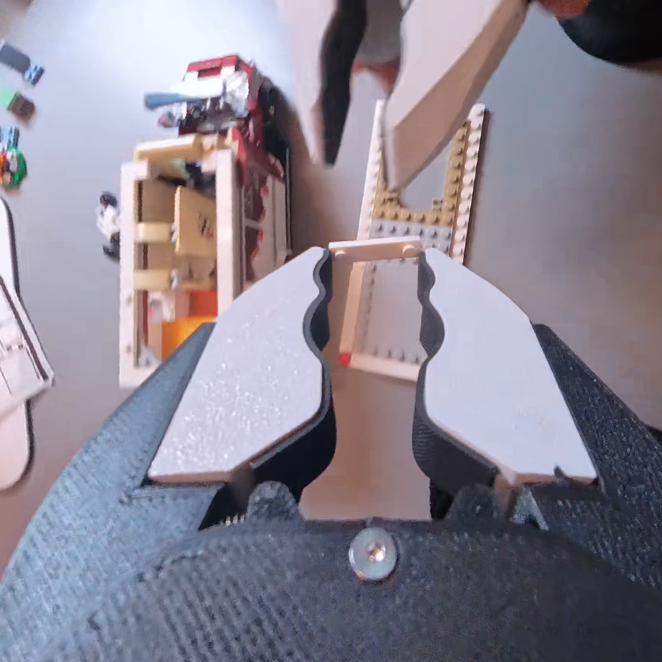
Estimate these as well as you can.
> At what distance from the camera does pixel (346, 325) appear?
24.1 centimeters.
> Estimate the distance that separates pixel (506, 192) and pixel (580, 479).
18.8 centimeters.
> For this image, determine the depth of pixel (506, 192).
20.8 centimeters.
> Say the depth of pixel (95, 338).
31.0 centimeters.
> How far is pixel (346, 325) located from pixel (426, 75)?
16.1 centimeters.
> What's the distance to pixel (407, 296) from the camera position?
22.7 centimeters.
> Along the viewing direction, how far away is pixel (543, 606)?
4.7 centimeters.
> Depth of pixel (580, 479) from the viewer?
6.2 centimeters.
